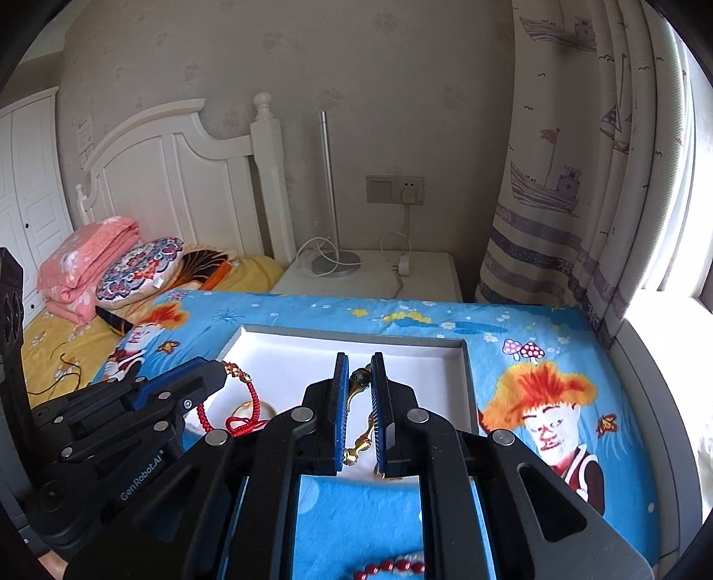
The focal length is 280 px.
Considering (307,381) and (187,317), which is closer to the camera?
(307,381)

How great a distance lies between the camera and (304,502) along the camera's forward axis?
0.613 feet

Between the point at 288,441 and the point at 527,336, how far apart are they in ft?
1.23

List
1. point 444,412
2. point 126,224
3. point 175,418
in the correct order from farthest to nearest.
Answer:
1. point 126,224
2. point 444,412
3. point 175,418

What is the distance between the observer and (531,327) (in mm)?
347

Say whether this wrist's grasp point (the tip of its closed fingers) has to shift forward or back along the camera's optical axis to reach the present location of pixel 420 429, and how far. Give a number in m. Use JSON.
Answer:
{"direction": "back", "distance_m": 0.057}

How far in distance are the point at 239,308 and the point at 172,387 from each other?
0.32 meters

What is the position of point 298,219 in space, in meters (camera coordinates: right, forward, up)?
(-0.202, 0.895, 0.256)

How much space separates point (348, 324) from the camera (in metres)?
0.38

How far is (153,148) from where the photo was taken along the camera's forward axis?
0.76 meters

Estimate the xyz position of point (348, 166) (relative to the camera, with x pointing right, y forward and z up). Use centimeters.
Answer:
(-3.0, 77.2, 39.0)

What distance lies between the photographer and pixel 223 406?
0.27 metres

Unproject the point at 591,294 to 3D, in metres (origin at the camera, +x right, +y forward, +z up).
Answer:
(0.384, 0.333, 0.002)

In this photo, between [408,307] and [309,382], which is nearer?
[309,382]

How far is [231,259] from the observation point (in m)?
0.88

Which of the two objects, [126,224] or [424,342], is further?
[126,224]

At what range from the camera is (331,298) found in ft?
1.41

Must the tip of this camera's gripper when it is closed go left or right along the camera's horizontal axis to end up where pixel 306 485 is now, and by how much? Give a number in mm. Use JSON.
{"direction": "left", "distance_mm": 48}

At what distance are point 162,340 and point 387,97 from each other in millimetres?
801

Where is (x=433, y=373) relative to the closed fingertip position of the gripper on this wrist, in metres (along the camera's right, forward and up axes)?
(0.085, 0.170, -0.054)

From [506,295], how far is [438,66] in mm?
652

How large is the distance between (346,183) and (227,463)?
0.84 metres

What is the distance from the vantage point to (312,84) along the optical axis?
639mm

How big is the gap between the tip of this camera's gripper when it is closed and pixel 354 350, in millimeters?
204

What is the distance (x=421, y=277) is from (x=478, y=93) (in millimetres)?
579

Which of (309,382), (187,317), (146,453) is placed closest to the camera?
(146,453)

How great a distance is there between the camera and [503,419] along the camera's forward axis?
23.9cm
